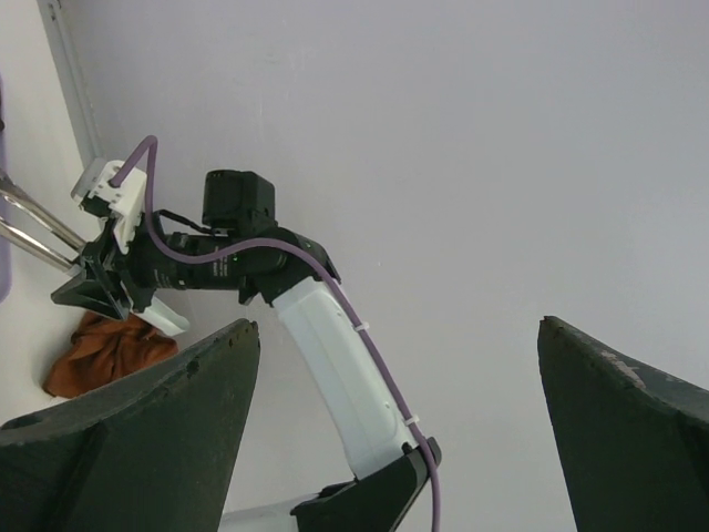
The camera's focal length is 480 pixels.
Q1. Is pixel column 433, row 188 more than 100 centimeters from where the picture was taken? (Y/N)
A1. N

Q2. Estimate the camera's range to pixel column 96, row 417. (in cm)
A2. Around 7.9 centimeters.

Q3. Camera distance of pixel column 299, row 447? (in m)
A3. About 0.781 meters.

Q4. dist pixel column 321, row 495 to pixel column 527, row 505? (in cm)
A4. Straight line: 41.5 centimeters.

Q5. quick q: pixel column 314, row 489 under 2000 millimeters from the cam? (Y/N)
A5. Y

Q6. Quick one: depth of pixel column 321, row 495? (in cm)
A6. 41.9 centimeters, roughly.

